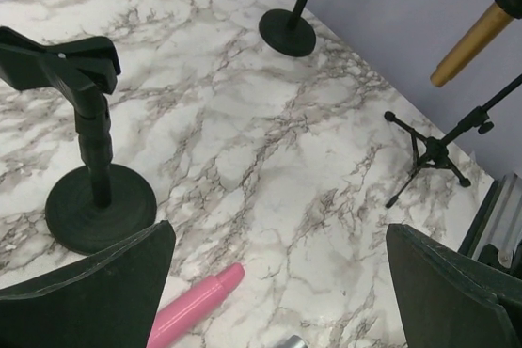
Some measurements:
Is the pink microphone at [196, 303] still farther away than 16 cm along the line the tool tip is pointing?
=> No
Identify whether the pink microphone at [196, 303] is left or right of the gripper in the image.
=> left
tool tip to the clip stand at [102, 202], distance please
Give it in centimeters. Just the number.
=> 30.6
